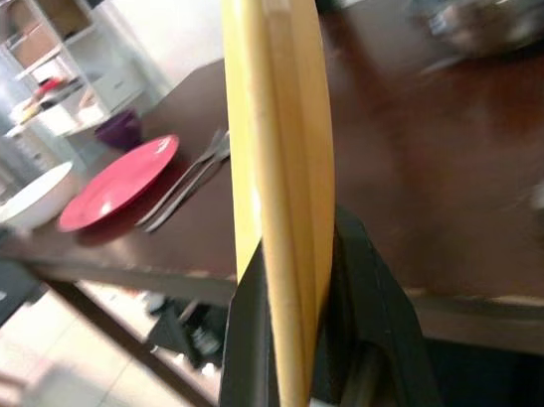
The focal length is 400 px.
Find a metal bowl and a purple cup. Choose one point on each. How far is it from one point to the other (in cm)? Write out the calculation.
Metal bowl: at (487, 9), depth: about 30.3 cm
Purple cup: at (120, 131), depth: about 72.2 cm
Offset in the image plane: about 42.9 cm
Depth offset = 72.2 - 30.3 = 41.9 cm
Distance = sqrt(offset in the image plane^2 + depth offset^2) = sqrt(42.9^2 + 41.9^2) = 60.0 cm
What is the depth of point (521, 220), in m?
0.20
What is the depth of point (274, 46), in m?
0.06
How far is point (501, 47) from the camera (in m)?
0.33
